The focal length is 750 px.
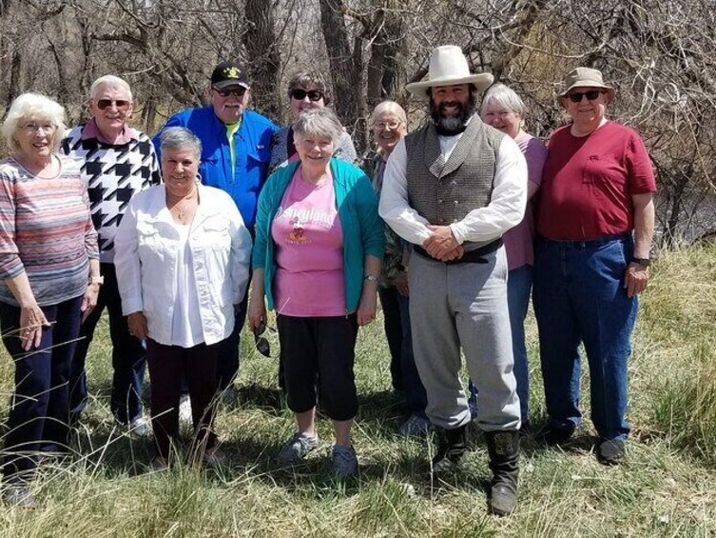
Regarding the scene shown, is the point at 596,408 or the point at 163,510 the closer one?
the point at 163,510

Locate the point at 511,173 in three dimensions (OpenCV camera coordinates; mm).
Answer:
(653, -406, 3196)

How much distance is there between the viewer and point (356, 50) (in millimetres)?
7466

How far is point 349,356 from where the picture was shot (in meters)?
3.65

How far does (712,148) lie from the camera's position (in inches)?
315

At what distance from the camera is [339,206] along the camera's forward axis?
349 cm

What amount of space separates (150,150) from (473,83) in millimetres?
1754

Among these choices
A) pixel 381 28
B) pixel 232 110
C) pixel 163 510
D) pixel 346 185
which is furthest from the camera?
pixel 381 28

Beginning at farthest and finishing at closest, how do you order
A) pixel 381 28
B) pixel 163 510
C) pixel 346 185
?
1. pixel 381 28
2. pixel 346 185
3. pixel 163 510

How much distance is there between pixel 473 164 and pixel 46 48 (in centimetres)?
1104

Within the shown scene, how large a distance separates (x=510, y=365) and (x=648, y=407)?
1.57m

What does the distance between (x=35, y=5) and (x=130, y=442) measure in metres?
6.96

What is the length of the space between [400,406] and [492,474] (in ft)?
3.21

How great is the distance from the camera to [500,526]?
323cm

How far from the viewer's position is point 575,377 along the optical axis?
4.10 metres

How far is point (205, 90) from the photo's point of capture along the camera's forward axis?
8.19 m

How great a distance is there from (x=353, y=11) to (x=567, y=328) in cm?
425

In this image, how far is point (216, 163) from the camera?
13.7 feet

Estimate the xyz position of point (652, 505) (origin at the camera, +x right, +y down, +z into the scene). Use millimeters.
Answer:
(1332, 1066, 3398)

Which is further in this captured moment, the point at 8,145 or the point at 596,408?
the point at 596,408

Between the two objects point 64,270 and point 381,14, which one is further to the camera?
point 381,14

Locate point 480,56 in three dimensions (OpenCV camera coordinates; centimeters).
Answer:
(116, -200, 705)

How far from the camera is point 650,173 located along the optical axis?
359 centimetres
